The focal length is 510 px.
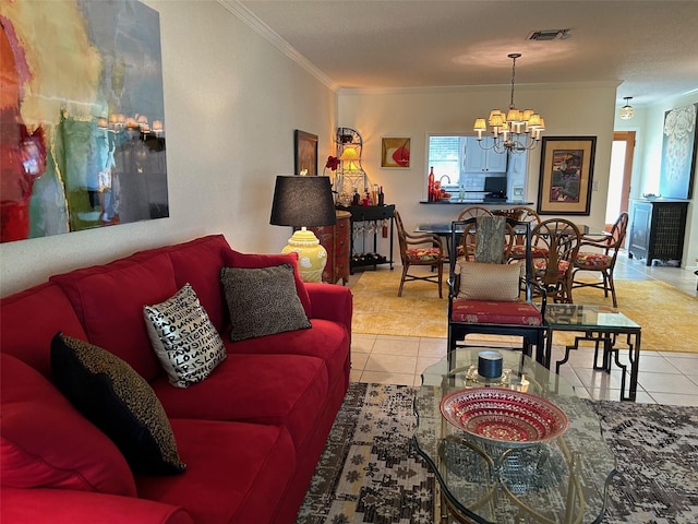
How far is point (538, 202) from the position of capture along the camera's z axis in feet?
21.3

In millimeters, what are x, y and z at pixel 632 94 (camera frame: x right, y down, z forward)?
(3907, -2311, 6977)

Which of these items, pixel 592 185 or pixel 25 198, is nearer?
pixel 25 198

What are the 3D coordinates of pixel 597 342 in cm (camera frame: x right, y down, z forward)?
(156, 50, 317)

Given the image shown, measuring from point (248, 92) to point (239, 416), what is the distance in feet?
8.50

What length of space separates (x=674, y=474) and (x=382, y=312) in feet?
8.96

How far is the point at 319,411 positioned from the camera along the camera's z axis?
6.66 feet

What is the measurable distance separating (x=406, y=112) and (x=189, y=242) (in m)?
4.73

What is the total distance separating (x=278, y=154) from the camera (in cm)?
430

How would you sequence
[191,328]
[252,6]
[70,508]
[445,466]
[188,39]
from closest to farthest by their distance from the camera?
[70,508] < [445,466] < [191,328] < [188,39] < [252,6]

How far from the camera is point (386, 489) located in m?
2.07

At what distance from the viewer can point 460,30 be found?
3.83 meters

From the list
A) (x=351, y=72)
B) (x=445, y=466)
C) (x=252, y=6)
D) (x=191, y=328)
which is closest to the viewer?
(x=445, y=466)

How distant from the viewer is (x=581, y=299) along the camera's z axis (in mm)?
5082

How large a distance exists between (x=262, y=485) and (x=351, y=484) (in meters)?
0.83

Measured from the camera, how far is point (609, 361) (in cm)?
324

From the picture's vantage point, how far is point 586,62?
16.4ft

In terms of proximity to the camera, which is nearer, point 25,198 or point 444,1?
point 25,198

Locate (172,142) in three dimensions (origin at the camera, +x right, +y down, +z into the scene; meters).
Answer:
(-0.92, -0.62, 2.64)

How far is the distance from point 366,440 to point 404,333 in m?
1.67

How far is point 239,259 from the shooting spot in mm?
2643

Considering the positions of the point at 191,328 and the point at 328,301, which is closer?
the point at 191,328

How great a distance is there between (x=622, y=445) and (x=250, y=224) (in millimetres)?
2705
